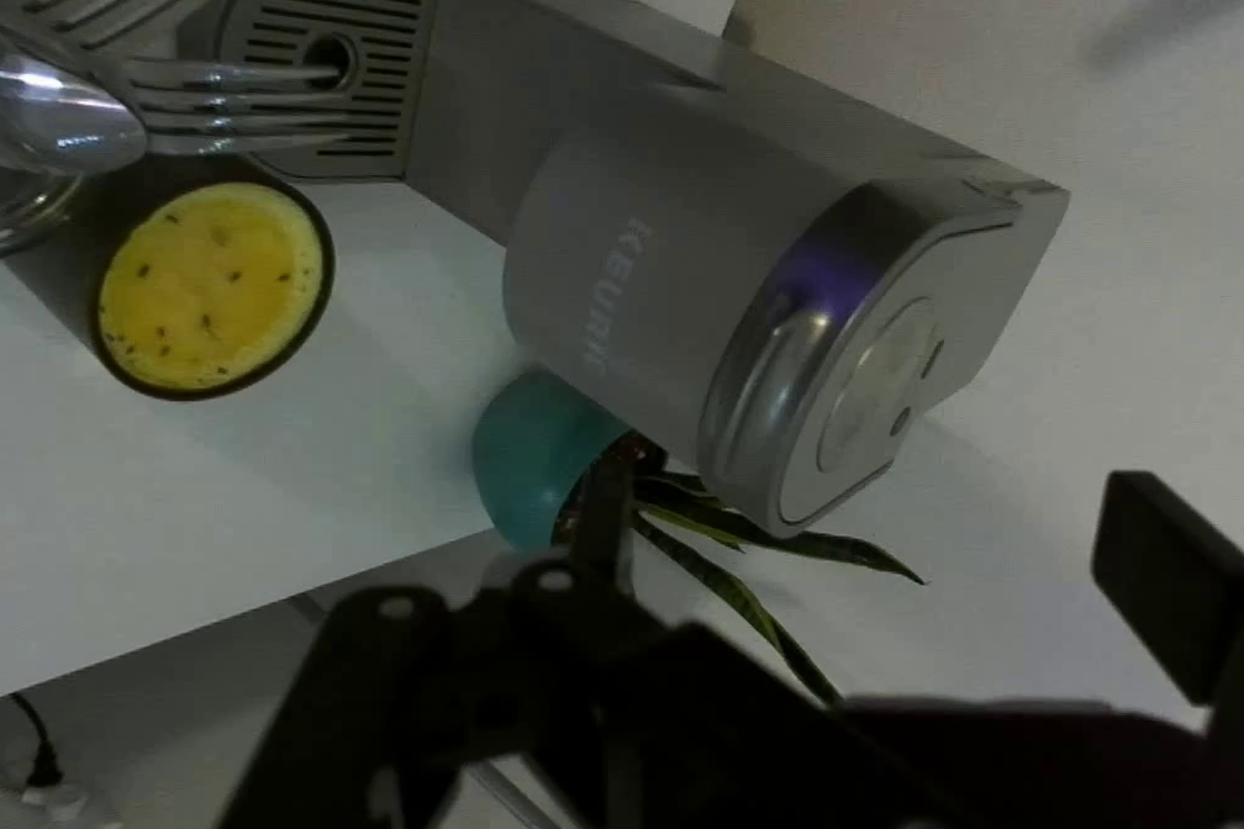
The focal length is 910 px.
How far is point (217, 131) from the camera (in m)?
0.230
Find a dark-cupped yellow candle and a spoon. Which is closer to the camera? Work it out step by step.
Dark-cupped yellow candle: at (210, 288), depth ≈ 32.8 cm
Spoon: at (35, 119), depth ≈ 21.5 cm
Compare the depths: 21.5 < 32.8
Answer: spoon
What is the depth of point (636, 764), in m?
0.103
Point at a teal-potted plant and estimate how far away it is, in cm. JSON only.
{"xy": [544, 433], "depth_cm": 64.3}
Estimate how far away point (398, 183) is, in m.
0.490
